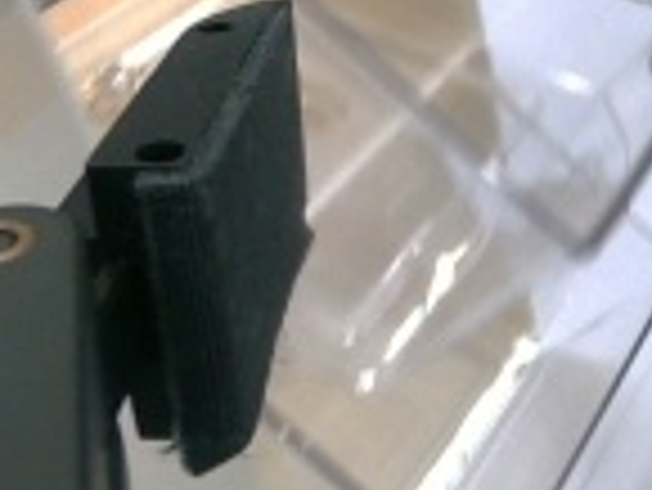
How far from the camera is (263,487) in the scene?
0.253 metres

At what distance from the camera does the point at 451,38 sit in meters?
0.294

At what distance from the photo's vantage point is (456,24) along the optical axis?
0.961 feet

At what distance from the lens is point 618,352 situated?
0.920 feet

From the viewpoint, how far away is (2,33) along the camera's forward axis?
18.3cm
